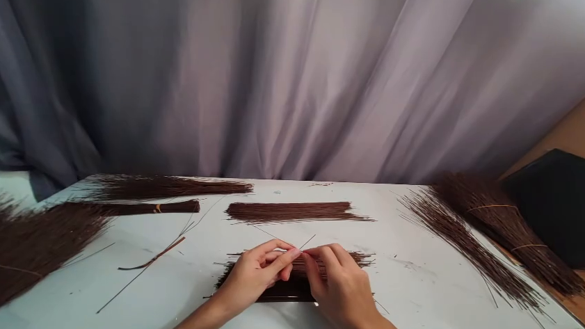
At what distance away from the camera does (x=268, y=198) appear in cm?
55.0

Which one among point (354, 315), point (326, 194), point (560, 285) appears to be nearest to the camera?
point (354, 315)

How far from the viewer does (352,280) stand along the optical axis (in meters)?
0.230

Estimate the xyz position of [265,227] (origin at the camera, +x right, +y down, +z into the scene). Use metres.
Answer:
(-0.057, 0.175, 0.428)

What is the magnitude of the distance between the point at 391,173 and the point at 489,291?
1.459ft

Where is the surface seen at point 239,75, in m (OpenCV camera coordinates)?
(-0.106, -0.231, 0.486)

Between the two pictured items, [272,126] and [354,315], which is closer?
[354,315]

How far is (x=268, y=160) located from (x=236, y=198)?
0.543 feet

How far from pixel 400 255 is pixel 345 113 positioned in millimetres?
436

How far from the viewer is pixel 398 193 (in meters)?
0.603

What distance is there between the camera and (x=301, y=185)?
2.094 feet

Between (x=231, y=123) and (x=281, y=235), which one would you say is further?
(x=231, y=123)

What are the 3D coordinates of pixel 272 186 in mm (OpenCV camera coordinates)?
(-58, 87, 623)

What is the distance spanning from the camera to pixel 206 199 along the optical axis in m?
0.536

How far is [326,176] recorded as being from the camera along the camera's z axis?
2.107 feet

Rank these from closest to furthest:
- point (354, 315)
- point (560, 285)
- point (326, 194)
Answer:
point (354, 315) → point (560, 285) → point (326, 194)

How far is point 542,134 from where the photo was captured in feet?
1.765

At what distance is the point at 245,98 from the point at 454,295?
24.23 inches

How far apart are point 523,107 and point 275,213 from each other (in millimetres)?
618

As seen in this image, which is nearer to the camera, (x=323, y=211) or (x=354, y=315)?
(x=354, y=315)

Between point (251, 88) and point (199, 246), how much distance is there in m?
0.431

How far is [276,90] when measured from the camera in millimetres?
492

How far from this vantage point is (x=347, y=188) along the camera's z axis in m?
0.633
